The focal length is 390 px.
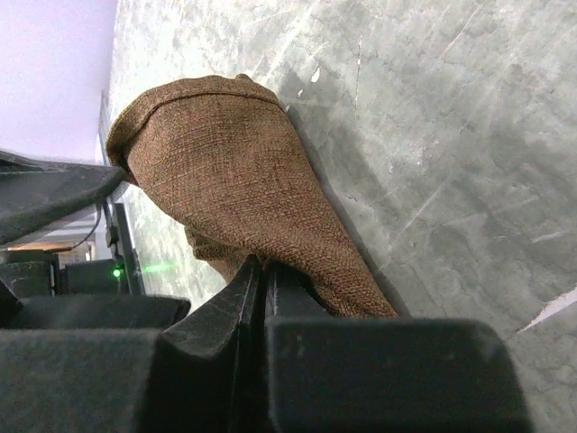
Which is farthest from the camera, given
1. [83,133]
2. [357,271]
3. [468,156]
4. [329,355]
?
[83,133]

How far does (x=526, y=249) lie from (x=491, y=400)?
0.205 ft

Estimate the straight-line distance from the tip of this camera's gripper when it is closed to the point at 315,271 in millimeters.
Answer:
38

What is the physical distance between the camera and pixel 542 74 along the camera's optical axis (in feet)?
0.253

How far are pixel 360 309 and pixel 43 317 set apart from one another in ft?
0.376

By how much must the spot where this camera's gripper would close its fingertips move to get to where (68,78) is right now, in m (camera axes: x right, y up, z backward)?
(-0.298, 0.209, -0.384)

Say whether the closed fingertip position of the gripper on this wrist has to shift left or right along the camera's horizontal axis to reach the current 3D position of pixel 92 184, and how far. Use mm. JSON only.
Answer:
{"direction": "left", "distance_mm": 41}

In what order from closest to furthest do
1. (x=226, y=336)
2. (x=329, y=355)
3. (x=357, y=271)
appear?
1. (x=329, y=355)
2. (x=226, y=336)
3. (x=357, y=271)

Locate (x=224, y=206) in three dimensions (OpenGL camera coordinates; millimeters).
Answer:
(-21, 3, -127)

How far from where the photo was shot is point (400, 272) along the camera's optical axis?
4.37 inches

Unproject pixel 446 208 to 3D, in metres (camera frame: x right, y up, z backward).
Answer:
(0.039, 0.002, -0.097)

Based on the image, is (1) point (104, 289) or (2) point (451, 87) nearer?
(2) point (451, 87)

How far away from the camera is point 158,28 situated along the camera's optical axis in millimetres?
312

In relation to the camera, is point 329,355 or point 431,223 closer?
point 329,355

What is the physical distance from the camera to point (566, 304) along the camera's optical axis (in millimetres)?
76

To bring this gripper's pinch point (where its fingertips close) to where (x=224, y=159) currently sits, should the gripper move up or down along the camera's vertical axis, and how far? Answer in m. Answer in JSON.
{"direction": "up", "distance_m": 0.038}

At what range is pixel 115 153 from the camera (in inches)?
5.69

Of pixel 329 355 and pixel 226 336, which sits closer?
pixel 329 355

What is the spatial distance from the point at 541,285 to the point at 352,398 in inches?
2.69

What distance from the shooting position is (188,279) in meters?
0.278

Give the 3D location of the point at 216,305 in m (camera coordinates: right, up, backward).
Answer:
(-0.017, -0.021, -0.093)

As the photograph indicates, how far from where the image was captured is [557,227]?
3.01 inches

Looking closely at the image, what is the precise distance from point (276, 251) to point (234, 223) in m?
0.017

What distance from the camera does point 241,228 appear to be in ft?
0.408

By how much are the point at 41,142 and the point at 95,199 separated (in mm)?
618

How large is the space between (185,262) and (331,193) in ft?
0.578

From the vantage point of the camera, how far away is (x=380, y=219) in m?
0.117
